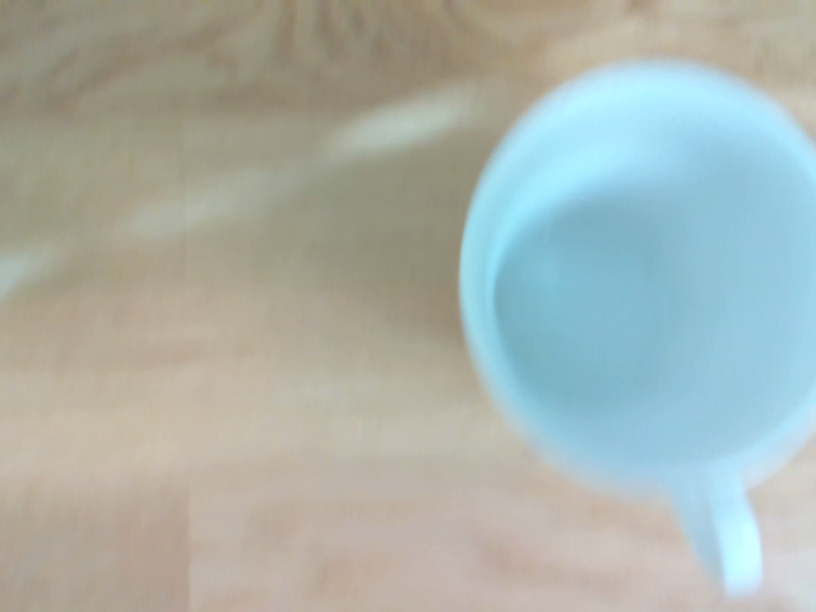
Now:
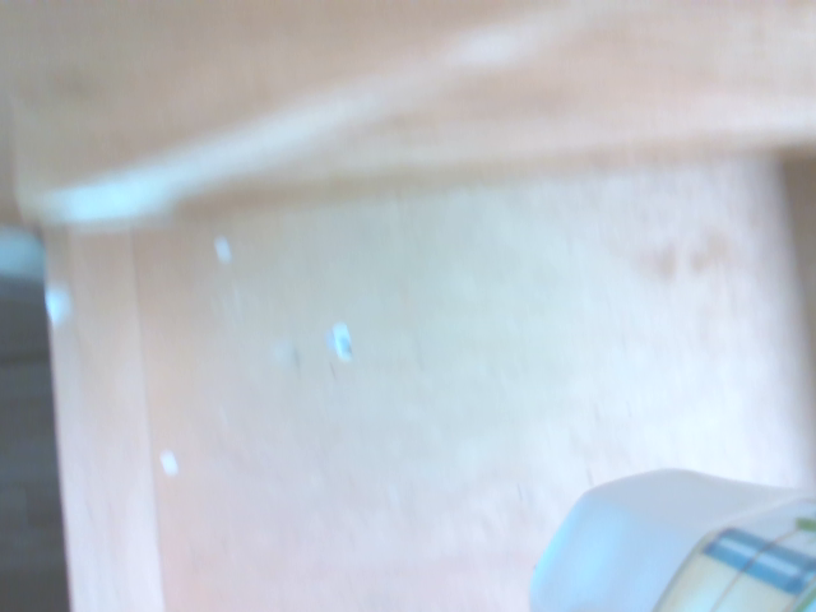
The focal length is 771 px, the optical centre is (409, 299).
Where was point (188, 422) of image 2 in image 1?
out of view
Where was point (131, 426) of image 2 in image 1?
out of view
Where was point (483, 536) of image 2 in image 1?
out of view
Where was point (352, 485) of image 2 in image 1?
out of view
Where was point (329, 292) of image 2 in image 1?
out of view
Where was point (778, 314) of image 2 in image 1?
out of view
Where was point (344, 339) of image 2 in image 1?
out of view
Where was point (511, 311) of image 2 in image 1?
out of view
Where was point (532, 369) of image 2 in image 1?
out of view
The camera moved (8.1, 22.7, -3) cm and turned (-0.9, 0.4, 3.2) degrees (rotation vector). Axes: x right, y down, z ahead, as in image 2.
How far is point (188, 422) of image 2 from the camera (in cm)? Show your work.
In image 1: out of view, so can't triangulate
Depth ≈ 43.7 cm
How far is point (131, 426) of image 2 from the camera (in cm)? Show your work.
In image 1: out of view, so can't triangulate
Depth ≈ 40.6 cm
